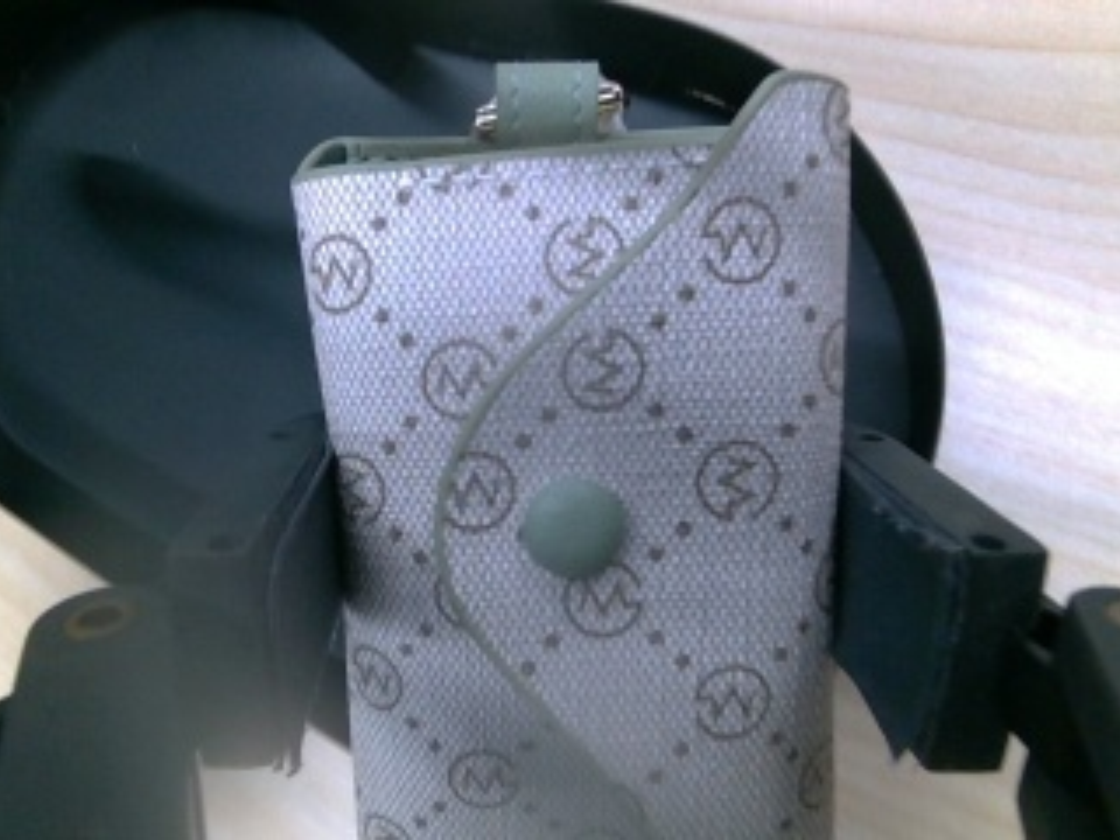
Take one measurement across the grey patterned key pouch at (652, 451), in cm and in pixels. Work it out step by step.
True size: about 5.3 cm
Opposite edges: (337, 451), (838, 451)
Size in the image = 838 - 337 = 501 px
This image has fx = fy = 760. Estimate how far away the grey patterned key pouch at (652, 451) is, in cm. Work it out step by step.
Depth = focal length * true size / size in the image = 760 * 5.3 / 501 = 8.0 cm
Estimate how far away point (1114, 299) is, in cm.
13.1
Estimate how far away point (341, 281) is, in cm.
7.9
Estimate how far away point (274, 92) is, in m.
0.203
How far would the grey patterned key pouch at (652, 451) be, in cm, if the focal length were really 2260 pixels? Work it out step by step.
Depth = focal length * true size / size in the image = 2260 * 5.3 / 501 = 23.9 cm
